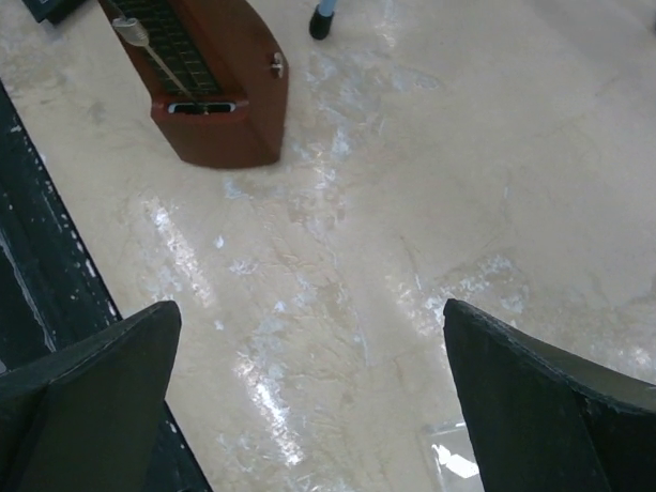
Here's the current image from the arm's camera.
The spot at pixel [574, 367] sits 9.1 centimeters from the camera.
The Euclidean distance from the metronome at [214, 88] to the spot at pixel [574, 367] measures 30.1 centimeters.
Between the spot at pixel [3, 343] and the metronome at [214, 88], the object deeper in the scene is the spot at pixel [3, 343].
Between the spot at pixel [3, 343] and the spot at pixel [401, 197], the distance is 37.0 centimeters.
